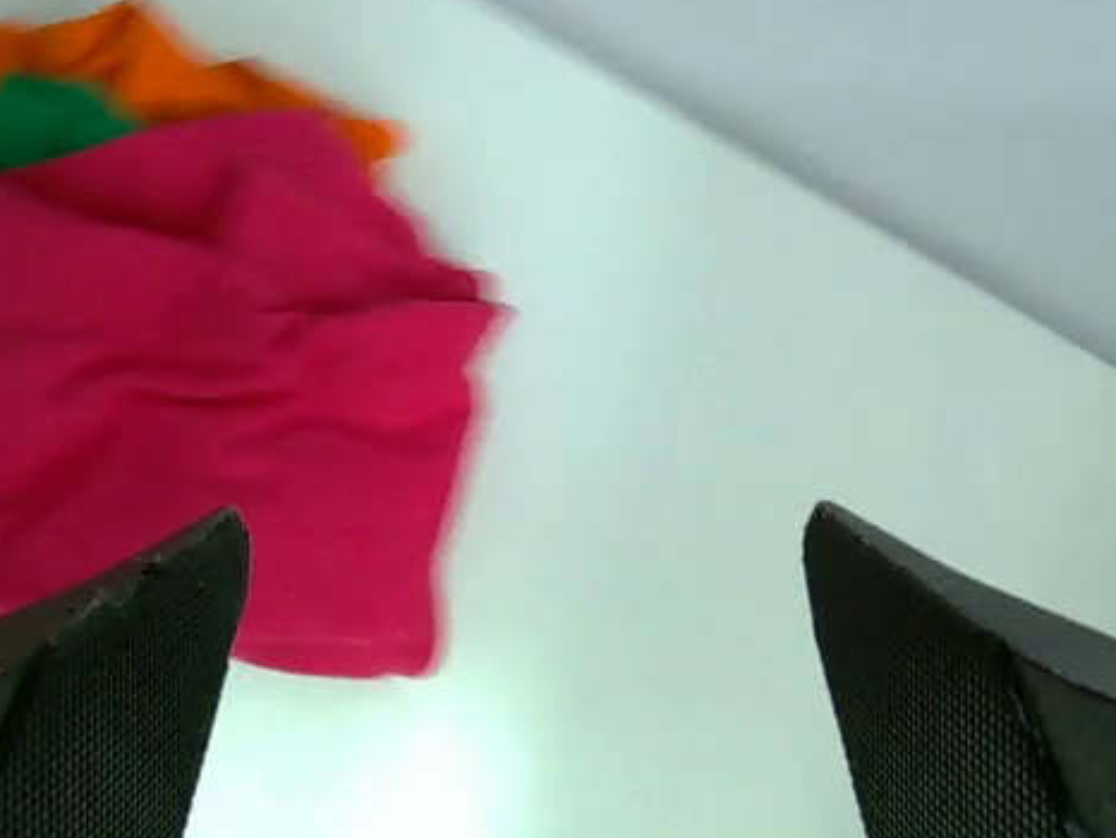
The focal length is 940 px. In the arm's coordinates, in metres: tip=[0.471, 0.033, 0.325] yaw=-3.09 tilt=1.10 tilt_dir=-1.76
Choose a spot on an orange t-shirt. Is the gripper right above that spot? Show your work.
Orange t-shirt: at (123, 49)
Going straight down, the gripper lands at: (268, 529)
Error right in the image ≈ -0.063 m
Error up in the image ≈ 0.201 m
Image right, in the arm's axes = (cos(yaw), sin(yaw)) = (cos(-3.09), sin(-3.09)) = (-0.999, -0.052)
Image up, in the arm's axes = (-sin(yaw), cos(yaw)) = (0.052, -0.999)
Move = error right · image right + error up · image up = -0.063 · (-0.999, -0.052) + 0.201 · (0.052, -0.999) = (0.073, -0.198) m
Goal = tip + move = (0.471, 0.033) + (0.073, -0.198) = (0.544, -0.165) m
Length of the move = √(0.073² + (-0.198)²) = 0.211 m
Lined up (within 0.02 m)? 0.211 ≥ 0.02, so no
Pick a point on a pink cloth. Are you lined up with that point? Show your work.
Pink cloth: at (154, 329)
Going straight down, the gripper lands at: (268, 529)
Error right in the image ≈ -0.045 m
Error up in the image ≈ 0.074 m
Image right, in the arm's axes = (cos(yaw), sin(yaw)) = (cos(-3.09), sin(-3.09)) = (-0.999, -0.052)
Image up, in the arm's axes = (-sin(yaw), cos(yaw)) = (0.052, -0.999)
Move = error right · image right + error up · image up = -0.045 · (-0.999, -0.052) + 0.074 · (0.052, -0.999) = (0.049, -0.072) m
Goal = tip + move = (0.471, 0.033) + (0.049, -0.072) = (0.520, -0.039) m
Length of the move = √(0.049² + (-0.072)²) = 0.087 m
Lined up (within 0.02 m)? 0.087 ≥ 0.02, so no
